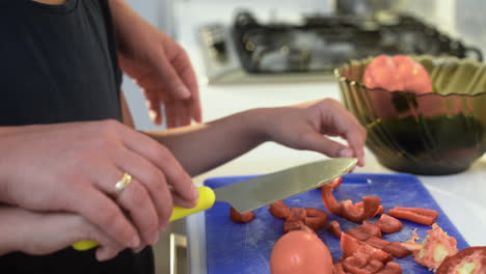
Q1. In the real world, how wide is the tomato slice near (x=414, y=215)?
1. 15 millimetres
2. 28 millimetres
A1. 1.

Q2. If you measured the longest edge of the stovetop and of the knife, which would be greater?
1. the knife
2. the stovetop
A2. 2.

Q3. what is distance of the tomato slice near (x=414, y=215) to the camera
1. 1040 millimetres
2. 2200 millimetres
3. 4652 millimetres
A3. 1.

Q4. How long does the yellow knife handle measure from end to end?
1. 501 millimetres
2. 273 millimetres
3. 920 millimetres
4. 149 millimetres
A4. 4.

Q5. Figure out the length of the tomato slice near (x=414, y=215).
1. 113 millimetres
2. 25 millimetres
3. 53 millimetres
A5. 3.

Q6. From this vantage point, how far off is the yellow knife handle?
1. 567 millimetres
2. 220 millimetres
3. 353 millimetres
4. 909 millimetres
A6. 4.

